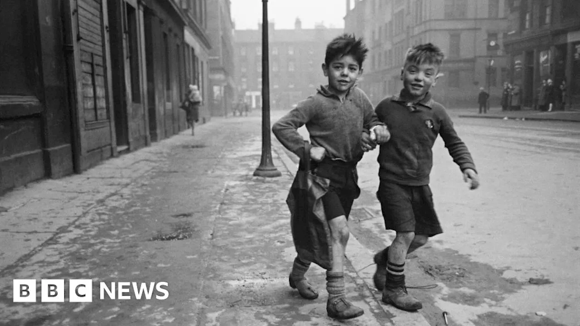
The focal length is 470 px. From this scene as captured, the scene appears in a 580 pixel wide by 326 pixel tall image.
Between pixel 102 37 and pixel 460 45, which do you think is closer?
pixel 102 37

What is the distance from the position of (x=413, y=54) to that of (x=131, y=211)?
3.62m

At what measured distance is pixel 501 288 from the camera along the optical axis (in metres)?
3.11

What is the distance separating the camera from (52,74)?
7039 millimetres

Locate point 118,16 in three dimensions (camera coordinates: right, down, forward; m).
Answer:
(-3.86, -3.28, 10.62)

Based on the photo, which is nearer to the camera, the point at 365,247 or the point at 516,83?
the point at 365,247

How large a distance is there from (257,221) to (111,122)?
6180mm

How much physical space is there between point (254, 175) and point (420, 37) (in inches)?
1668

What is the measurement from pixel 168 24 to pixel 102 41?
8344mm

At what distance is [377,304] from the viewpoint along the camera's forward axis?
270cm

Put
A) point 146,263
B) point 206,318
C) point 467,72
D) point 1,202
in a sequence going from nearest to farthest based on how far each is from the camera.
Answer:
point 206,318 → point 146,263 → point 1,202 → point 467,72

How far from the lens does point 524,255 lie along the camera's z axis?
369 centimetres

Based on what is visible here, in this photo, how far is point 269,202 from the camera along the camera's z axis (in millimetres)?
5480

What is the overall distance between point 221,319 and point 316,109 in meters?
1.26

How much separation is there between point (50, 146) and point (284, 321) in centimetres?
565

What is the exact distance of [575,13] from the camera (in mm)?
27281

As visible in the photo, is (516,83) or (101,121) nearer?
(101,121)

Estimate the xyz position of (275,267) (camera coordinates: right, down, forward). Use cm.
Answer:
(-10, 74, 335)

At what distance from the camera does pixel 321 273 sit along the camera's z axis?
3285 mm

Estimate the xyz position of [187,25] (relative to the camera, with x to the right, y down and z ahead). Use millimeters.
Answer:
(-4742, -6383, 21938)

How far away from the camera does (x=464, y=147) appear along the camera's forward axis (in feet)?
9.39

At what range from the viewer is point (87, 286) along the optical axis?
3.01 metres

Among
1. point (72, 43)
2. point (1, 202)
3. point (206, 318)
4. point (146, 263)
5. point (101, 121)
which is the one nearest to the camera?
point (206, 318)
